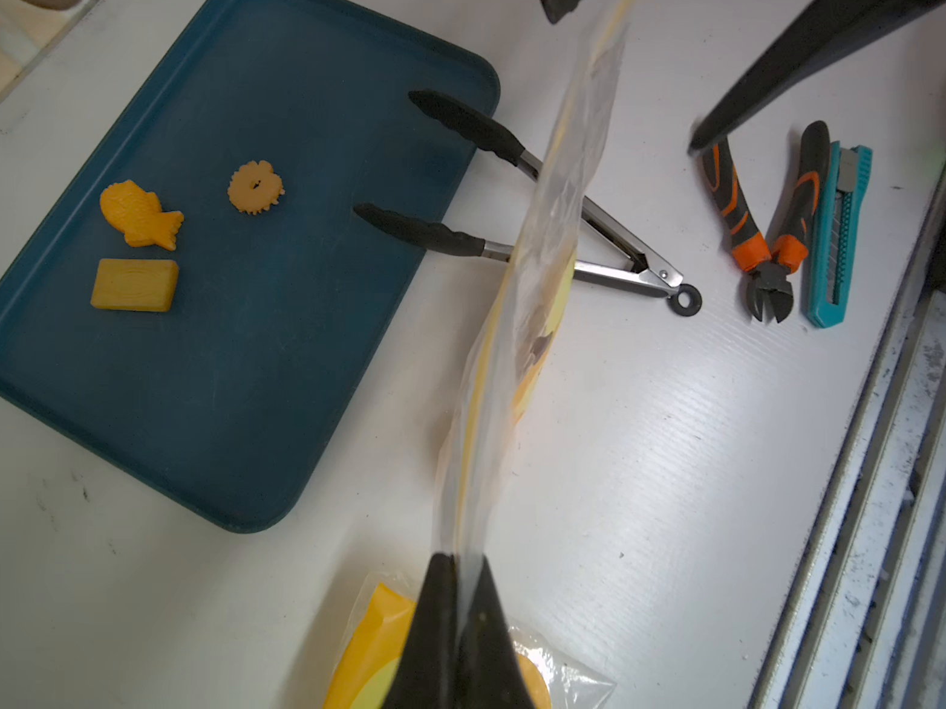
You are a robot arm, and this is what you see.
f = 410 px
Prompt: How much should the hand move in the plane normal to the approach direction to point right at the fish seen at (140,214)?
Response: left: 237 millimeters, then up: 34 millimeters

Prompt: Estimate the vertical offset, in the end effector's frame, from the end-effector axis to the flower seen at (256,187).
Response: up: 49 millimeters

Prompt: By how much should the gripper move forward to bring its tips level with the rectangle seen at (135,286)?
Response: 215 millimeters

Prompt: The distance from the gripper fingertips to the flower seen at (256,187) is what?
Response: 313 millimeters

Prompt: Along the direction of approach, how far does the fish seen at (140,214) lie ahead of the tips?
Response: 246 millimeters

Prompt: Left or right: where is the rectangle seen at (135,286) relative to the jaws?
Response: left

